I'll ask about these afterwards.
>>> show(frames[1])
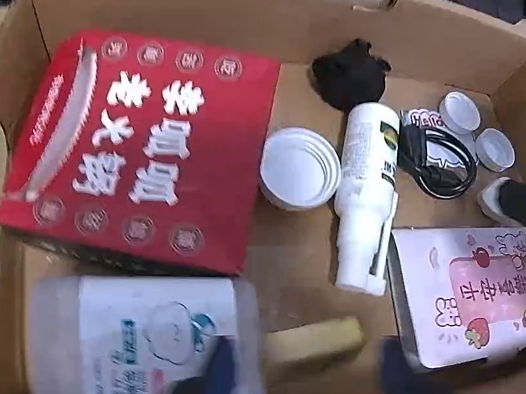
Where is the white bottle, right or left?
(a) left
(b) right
(b)
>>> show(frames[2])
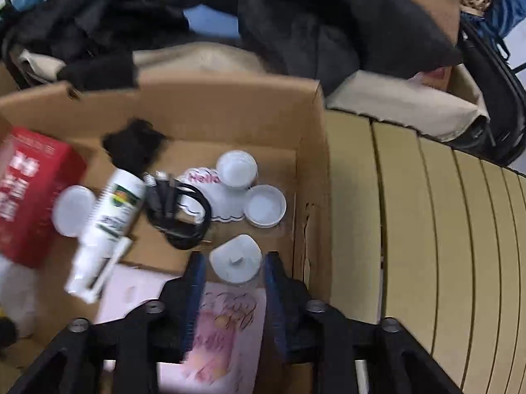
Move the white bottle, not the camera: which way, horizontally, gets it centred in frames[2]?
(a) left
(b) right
(b)
